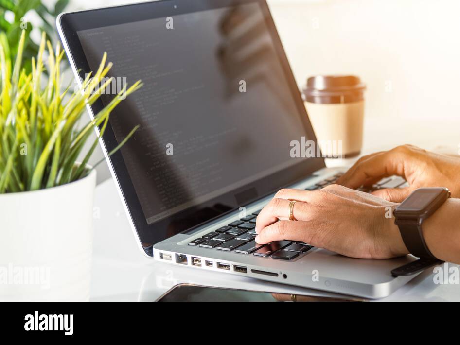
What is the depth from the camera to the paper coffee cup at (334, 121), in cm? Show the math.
Opposite edges: (334, 75), (334, 158)
Real size parallel to the image plane: about 19.5 cm
Apparent size = 158 - 75 = 83 px
Focal length: about 600 px
Distance = focal length * real size / apparent size = 600 * 19.5 / 83 = 141.0 cm
